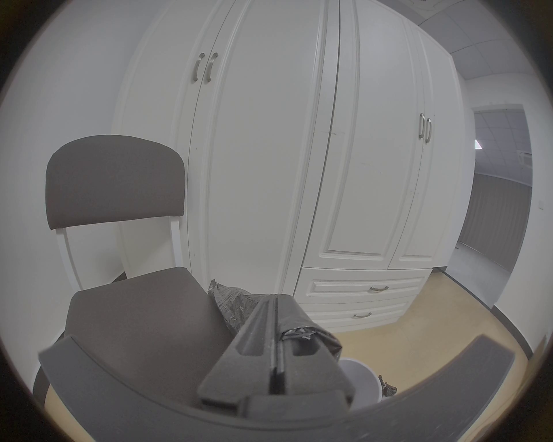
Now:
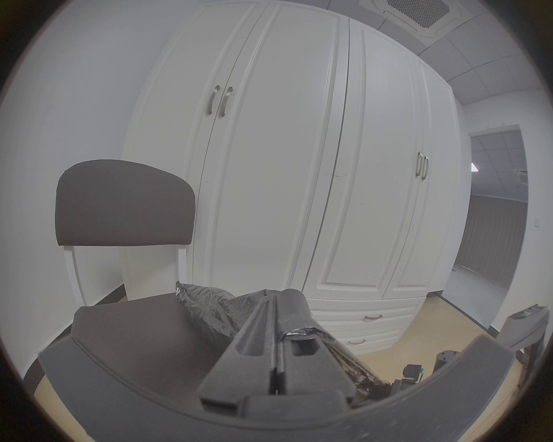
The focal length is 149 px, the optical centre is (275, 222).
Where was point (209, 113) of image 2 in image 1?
[194, 80]
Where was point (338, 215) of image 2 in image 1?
[338, 176]
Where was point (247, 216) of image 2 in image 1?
[239, 180]
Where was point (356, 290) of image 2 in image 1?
[360, 259]
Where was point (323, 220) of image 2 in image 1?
[322, 181]
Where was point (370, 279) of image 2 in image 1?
[375, 247]
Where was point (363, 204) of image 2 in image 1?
[365, 164]
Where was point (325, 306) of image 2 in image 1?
[328, 276]
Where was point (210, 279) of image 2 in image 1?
[207, 253]
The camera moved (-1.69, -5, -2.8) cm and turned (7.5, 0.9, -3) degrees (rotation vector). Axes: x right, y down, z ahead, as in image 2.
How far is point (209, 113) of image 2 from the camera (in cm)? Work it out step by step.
In image 1: (194, 80)
Lens distortion: too large to triangulate
Estimated depth ≈ 38.3 cm
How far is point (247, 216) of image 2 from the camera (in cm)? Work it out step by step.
In image 1: (239, 180)
Lens distortion: small
Without the rotation = (239, 180) rotated by (-7.5, -0.9, 3) degrees = (239, 198)
Parallax in y = 198 - 216 = -18 px
Pixels from centre = 198 - 222 = -24 px
Depth = (focal length × move down - pixels from centre × move ahead) / parallax = (149 × (-5) - (-24) × (-2.8)) / (-18) = (-745 - 67.2) / (-18) = -812.2 / (-18) = 45.1 cm
